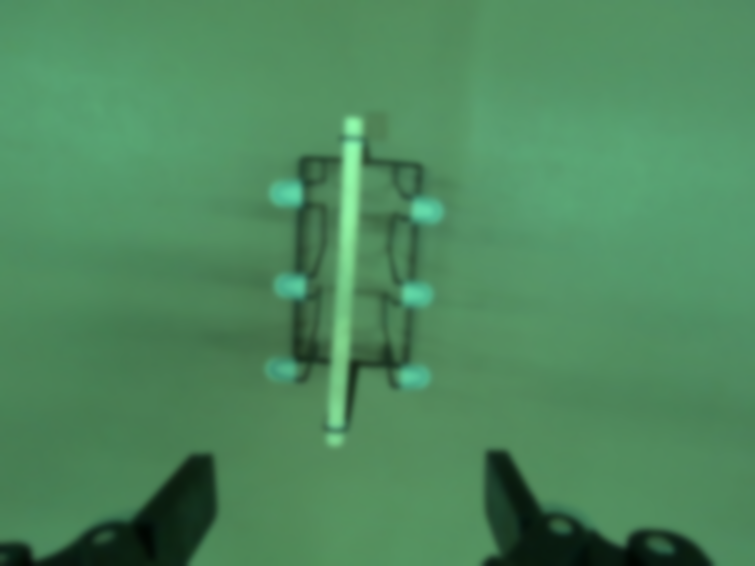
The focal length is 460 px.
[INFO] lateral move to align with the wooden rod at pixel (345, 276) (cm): left by 1.7
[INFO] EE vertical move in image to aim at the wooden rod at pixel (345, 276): up
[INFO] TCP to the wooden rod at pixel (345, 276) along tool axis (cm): 17.9
